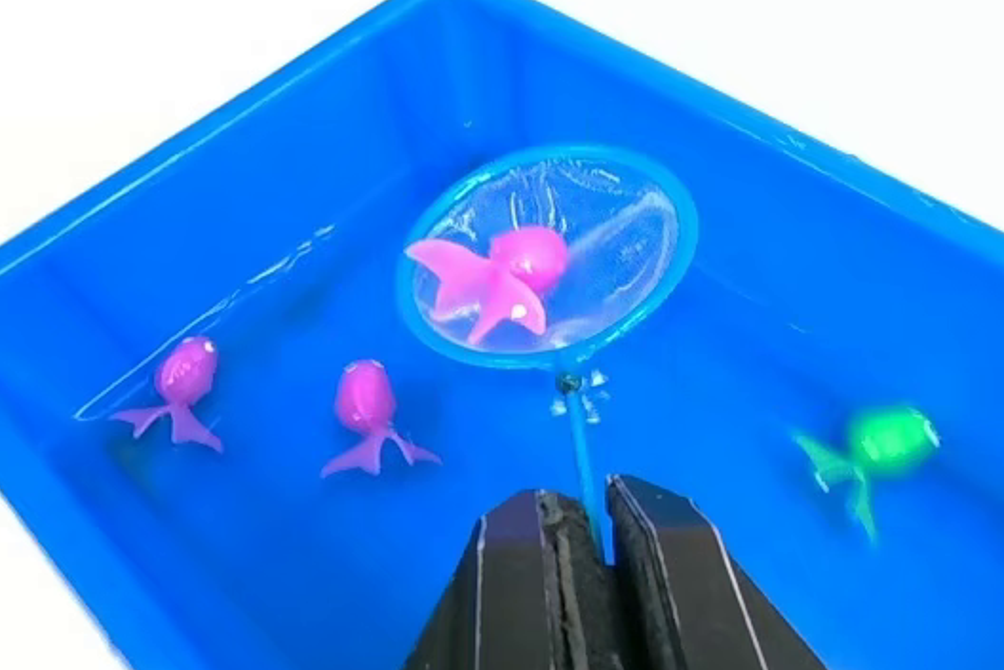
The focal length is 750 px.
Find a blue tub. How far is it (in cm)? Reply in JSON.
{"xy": [261, 589], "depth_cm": 20.6}
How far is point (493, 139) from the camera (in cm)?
26.7
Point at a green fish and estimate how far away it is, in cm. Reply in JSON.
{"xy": [890, 440], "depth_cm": 19.5}
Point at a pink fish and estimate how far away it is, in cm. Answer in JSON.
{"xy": [366, 402], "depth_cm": 21.4}
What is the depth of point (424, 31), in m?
0.242
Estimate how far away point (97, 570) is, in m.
0.149
